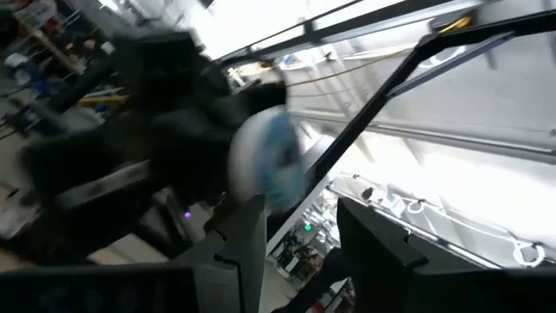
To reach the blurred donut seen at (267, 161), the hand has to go left.
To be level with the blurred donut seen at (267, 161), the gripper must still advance 0.016 m.
